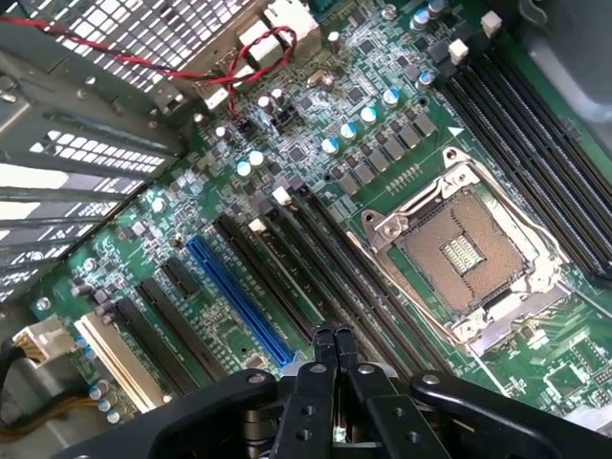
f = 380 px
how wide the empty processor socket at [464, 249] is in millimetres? Around 47 mm.
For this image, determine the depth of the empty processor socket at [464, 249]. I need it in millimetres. Around 207 mm.
